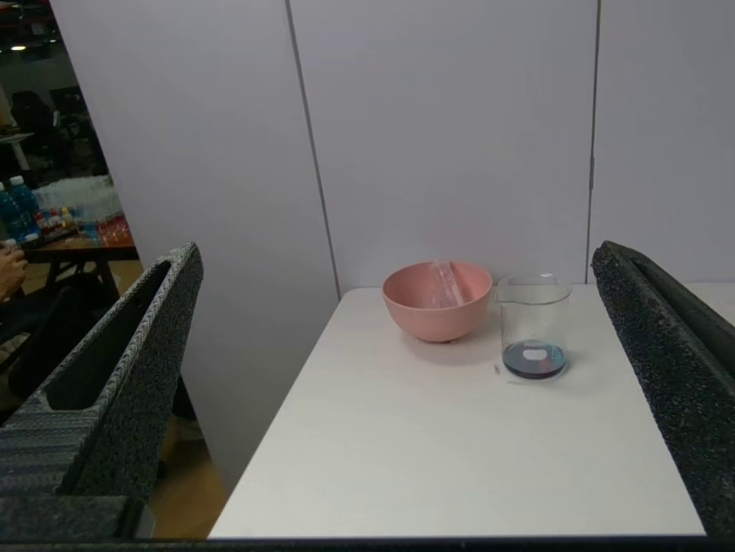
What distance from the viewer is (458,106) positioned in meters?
0.68

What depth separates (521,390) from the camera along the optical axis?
56.1cm

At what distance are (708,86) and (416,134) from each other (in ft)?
1.20

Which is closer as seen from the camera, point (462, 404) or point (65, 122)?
point (462, 404)

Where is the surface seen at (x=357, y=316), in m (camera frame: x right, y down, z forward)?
(-0.016, 0.062, 0.760)

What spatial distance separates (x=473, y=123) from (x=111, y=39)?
0.56 meters

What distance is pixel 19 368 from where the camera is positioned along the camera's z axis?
1.02 m

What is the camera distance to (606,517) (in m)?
0.41

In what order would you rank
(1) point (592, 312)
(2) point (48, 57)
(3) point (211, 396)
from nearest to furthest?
(1) point (592, 312) < (3) point (211, 396) < (2) point (48, 57)

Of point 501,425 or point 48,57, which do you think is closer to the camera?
point 501,425

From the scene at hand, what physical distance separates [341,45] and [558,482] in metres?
0.59

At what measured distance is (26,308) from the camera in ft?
3.54

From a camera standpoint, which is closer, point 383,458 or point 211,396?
point 383,458

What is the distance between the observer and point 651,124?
25.19 inches

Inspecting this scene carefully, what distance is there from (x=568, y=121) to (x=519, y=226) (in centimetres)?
16.3

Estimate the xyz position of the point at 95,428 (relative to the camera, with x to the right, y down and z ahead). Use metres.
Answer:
(-0.040, 0.022, 0.071)

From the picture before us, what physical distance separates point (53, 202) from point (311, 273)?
2.825ft

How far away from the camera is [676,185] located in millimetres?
669

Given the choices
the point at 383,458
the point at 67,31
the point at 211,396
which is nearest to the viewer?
the point at 383,458

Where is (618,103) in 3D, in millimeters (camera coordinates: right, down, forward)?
(324, -223, 636)

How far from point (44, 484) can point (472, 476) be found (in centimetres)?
46.0

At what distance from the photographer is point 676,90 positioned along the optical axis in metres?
0.62

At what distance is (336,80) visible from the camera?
27.47 inches
